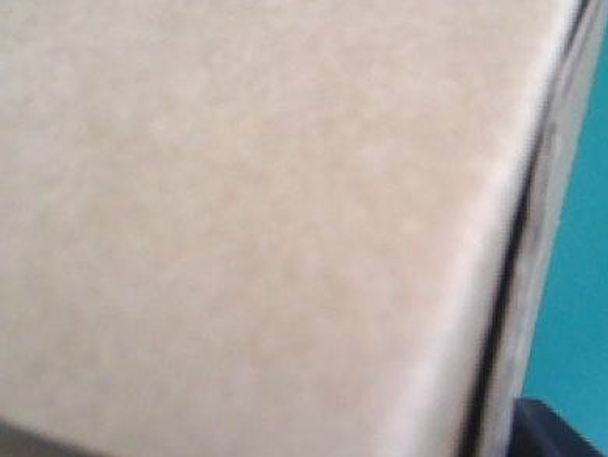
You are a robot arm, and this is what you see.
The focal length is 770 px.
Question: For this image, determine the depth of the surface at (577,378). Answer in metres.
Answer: about 0.238 metres

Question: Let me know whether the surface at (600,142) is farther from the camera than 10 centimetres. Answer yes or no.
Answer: yes

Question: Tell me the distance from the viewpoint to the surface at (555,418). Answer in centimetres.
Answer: about 10.7 centimetres

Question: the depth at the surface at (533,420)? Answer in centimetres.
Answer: about 10.7 centimetres

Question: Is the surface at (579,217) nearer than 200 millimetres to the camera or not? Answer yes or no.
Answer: no

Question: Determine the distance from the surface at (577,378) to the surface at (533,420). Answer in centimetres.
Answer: about 14.3 centimetres

